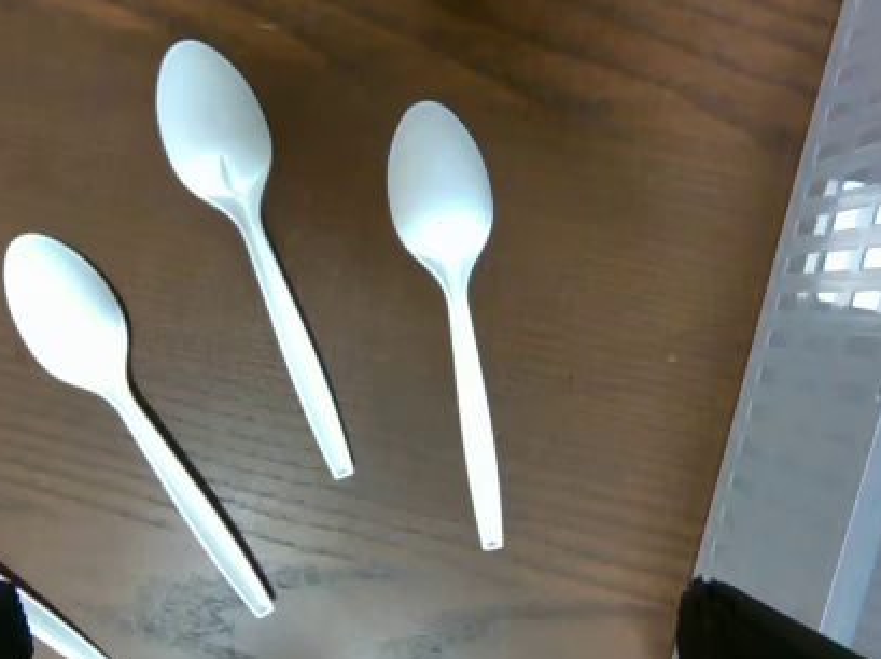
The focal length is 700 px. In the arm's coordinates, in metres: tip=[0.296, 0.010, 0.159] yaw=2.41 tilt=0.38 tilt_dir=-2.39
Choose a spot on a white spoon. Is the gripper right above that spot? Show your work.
White spoon: at (63, 304)
Going straight down, the gripper lands at: (324, 423)
Gap right in the picture ≈ -0.096 m
Gap up in the picture ≈ 0.044 m
Picture right, in the arm's axes = (cos(yaw), sin(yaw)) = (cos(2.41), sin(2.41)) = (-0.744, 0.668)
Picture up, in the arm's axes = (-sin(yaw), cos(yaw)) = (-0.668, -0.744)
Move = gap right * picture right + gap up * picture up = -0.096 * (-0.744, 0.668) + 0.044 * (-0.668, -0.744) = (0.042, -0.097) m
New position = tip + move = (0.296, 0.010) + (0.042, -0.097) = (0.338, -0.087) m
Length of the move = sqrt(0.042^2 + (-0.097)^2) = 0.106 m
Lined up (within 0.02 m)? 0.106 >= 0.02, so no
